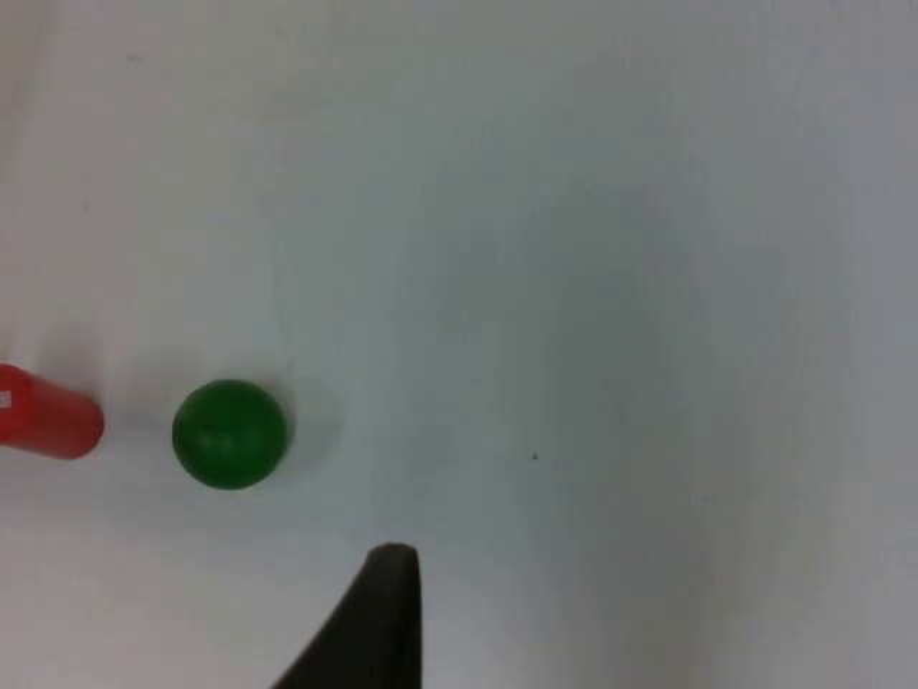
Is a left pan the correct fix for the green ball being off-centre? yes
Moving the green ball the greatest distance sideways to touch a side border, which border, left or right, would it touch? right
